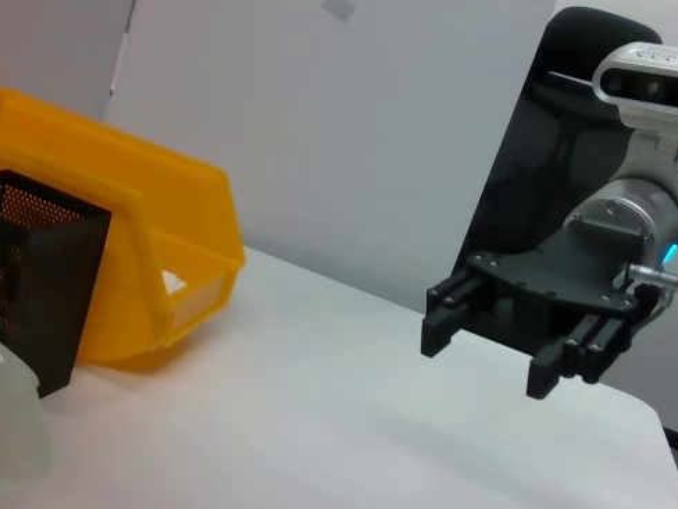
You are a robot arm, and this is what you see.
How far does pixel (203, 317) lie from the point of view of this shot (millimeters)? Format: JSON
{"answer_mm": 582}
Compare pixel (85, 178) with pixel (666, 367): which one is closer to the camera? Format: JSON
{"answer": "pixel (85, 178)"}
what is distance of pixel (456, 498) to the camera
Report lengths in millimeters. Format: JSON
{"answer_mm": 517}
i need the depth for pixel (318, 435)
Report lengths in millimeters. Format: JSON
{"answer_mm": 539}
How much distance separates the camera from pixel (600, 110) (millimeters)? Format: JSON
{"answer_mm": 2250}
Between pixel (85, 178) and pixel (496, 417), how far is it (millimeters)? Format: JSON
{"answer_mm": 357}
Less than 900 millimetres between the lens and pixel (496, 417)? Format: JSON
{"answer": true}
